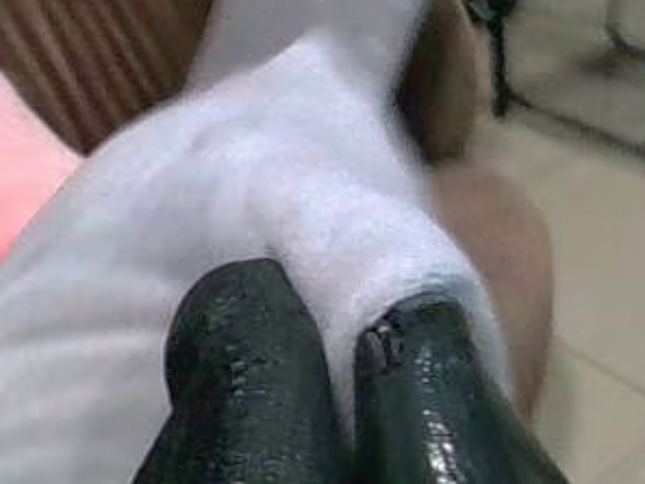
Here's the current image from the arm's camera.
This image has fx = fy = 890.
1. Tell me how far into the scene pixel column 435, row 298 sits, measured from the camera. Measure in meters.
0.078
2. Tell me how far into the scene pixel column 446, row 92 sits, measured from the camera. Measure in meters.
1.022
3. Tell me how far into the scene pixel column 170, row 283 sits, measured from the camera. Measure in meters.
0.121
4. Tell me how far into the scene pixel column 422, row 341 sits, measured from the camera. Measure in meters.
0.072
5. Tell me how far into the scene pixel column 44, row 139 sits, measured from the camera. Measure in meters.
0.881
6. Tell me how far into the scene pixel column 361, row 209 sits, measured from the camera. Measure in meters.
0.089
